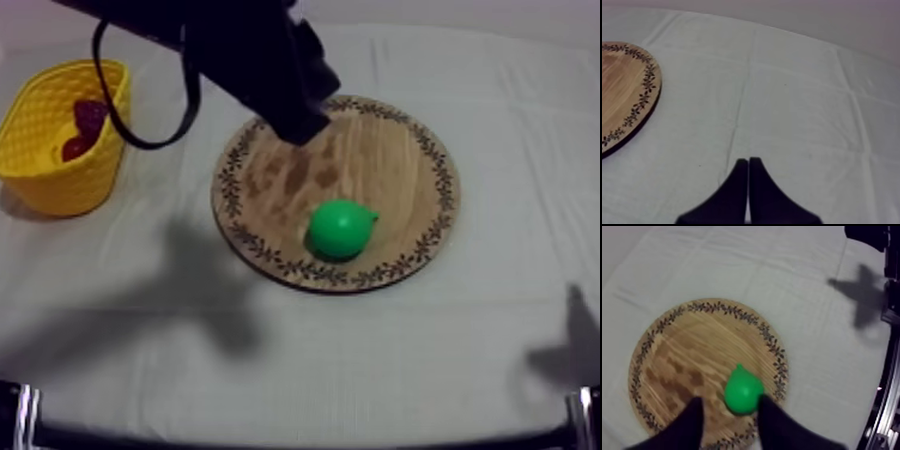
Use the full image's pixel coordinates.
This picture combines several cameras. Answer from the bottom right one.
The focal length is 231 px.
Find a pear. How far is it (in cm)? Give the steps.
Pixel: (743, 393)
Opposite edges: (734, 414), (751, 372)
Apparent size = sqrt((751 - 734)**2 + (414 - 372)**2) = 45 px
True size ~ 8.2 cm
Depth = focal length * true size / apparent size = 231 * 8.2 / 45 = 42.1 cm
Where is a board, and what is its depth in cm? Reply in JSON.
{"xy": [680, 357], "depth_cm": 47.6}
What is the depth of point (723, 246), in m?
0.563
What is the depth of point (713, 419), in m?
0.424
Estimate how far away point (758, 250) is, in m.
0.535
